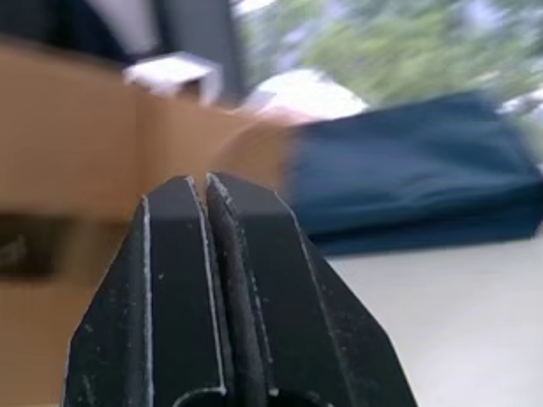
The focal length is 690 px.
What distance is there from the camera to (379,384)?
65mm

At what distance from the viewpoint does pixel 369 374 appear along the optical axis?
0.216 feet

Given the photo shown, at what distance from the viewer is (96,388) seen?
0.061 m

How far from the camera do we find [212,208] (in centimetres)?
8.7

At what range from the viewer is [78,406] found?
2.36 inches

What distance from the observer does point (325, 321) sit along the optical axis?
0.226ft

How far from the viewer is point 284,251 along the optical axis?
0.076 meters

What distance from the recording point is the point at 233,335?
69 millimetres

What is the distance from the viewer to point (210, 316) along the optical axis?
6.7cm
